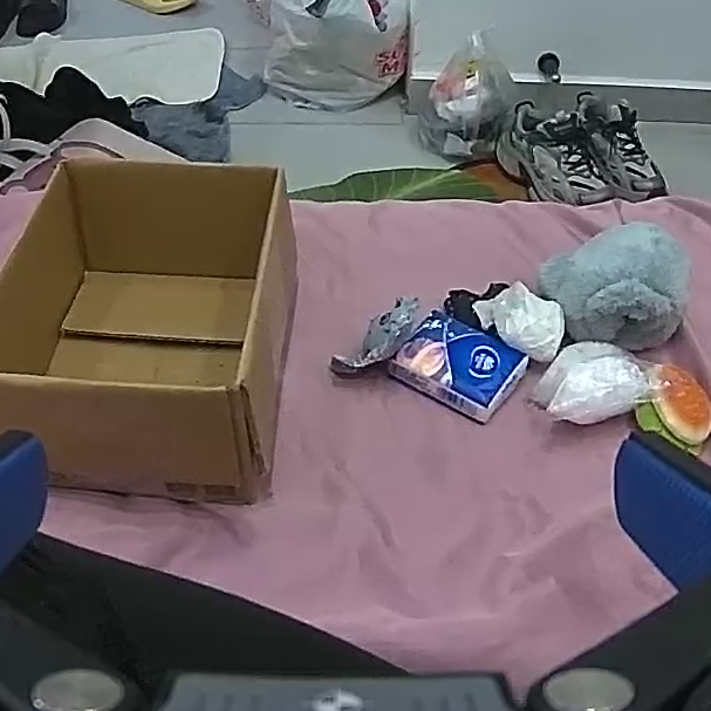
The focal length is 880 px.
**Question:** If a sideways scanning beam hits the blue snack packet located at 450,361 after the grey plush toy, is it travelling toward the right or left?
**Answer:** left

**Question:** From the camera's view, the space between the blue snack packet located at 450,361 and the grey plush toy lies on which side of the grey plush toy, left or right?
**Answer:** left

